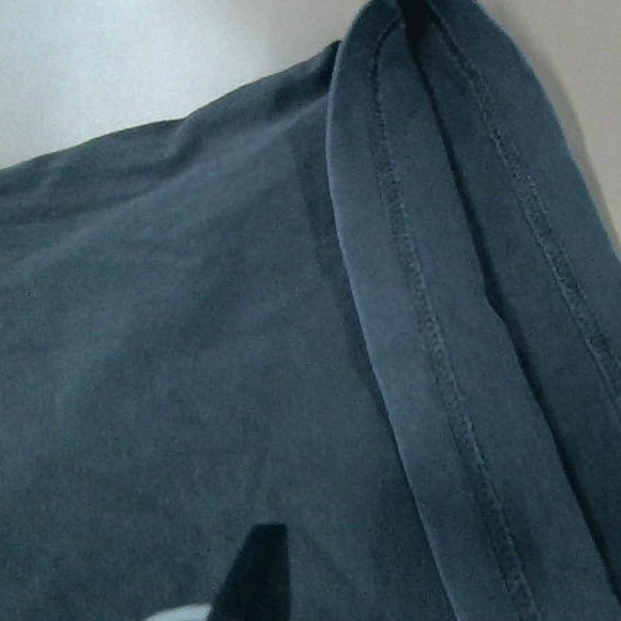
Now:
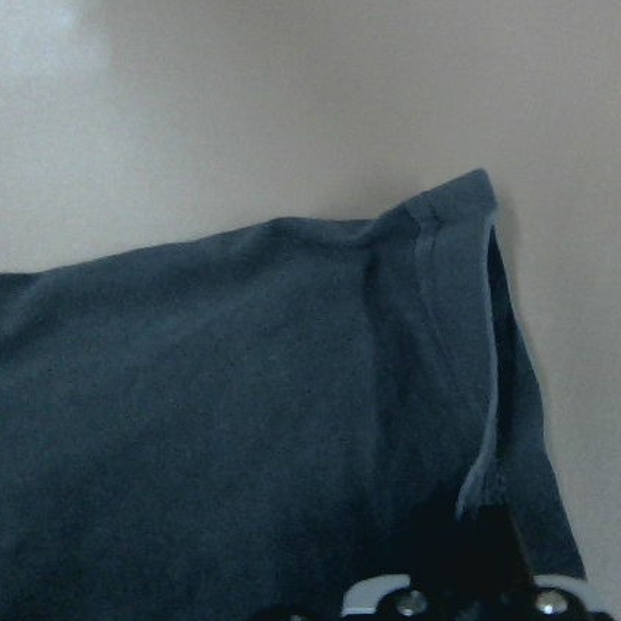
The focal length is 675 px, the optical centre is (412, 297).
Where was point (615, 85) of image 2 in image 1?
out of view
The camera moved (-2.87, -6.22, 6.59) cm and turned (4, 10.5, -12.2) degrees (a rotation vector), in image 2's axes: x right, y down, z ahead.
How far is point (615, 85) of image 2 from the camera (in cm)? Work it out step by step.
In image 1: out of view, so can't triangulate
Depth by eye ≈ 24.9 cm
